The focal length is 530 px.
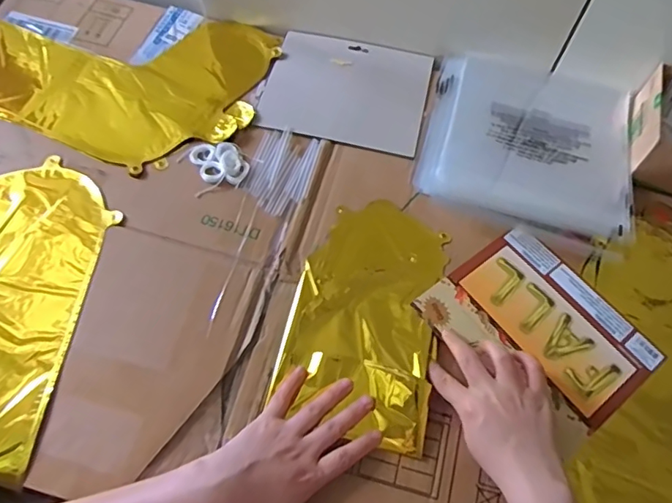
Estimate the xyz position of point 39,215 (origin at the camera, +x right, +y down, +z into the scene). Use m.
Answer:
(-0.320, -0.039, 0.578)

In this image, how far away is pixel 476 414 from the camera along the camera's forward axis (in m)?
0.45

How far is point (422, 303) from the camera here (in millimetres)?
532

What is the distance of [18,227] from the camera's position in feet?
1.87

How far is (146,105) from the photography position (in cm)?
64.2

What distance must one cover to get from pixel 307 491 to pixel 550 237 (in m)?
0.36

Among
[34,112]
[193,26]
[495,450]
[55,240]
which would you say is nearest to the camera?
[495,450]

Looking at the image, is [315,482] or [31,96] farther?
[31,96]

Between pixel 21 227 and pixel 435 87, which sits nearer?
pixel 21 227

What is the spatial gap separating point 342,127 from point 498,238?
0.23 m

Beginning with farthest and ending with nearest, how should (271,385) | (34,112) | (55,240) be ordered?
(34,112) > (55,240) > (271,385)

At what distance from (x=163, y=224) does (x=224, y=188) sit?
0.08 meters

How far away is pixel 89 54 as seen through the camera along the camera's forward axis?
67.6cm

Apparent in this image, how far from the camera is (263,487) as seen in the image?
0.43 metres

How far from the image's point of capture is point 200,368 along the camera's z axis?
0.51 meters

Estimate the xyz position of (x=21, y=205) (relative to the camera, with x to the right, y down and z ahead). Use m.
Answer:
(-0.339, -0.050, 0.576)

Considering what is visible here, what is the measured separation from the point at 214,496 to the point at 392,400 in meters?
0.17

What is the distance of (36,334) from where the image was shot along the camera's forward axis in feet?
1.71

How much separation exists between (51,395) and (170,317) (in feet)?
0.41

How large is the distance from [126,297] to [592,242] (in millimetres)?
487

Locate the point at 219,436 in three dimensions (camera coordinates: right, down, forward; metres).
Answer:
(-0.105, 0.168, 0.485)

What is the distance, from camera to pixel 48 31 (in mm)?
704
